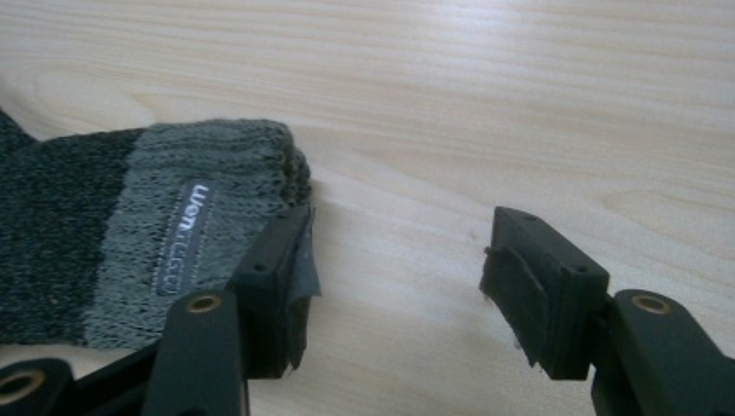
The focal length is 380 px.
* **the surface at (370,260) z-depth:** 15.1 cm
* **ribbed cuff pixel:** (203,226)
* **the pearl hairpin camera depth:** not in frame
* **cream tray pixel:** not visible
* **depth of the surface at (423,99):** 17.5 cm
